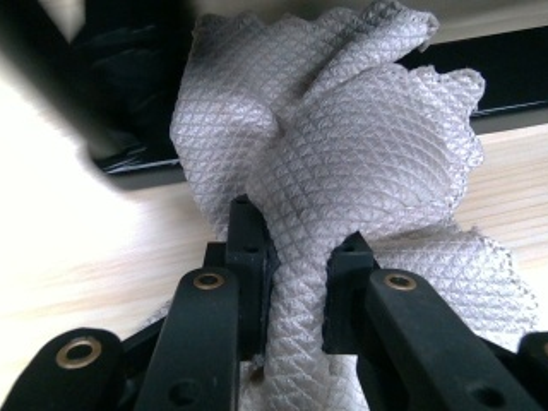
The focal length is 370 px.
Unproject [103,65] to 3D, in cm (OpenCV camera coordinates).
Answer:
(-5.7, -4.6, 11.9)

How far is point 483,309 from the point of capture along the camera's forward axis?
8.4 centimetres

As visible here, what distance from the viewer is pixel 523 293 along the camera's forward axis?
0.085m

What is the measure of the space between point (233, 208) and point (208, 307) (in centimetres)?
3.2

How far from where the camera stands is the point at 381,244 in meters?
0.092

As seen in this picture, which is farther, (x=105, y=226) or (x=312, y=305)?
(x=105, y=226)

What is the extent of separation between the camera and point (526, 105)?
0.127 m

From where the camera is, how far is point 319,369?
7.8 centimetres

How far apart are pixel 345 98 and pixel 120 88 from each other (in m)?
0.071

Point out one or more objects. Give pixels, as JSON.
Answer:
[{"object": "crumpled white mesh cloth", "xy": [350, 172]}]

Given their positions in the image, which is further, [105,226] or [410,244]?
[105,226]

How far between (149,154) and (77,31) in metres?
0.057

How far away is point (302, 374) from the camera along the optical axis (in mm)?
78

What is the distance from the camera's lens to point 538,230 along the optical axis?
118 millimetres

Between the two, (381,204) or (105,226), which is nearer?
(381,204)

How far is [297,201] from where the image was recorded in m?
0.085

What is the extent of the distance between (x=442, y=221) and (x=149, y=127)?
0.276 feet

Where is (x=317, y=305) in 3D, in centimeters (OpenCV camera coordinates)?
(0.9, 2.2, 8.1)
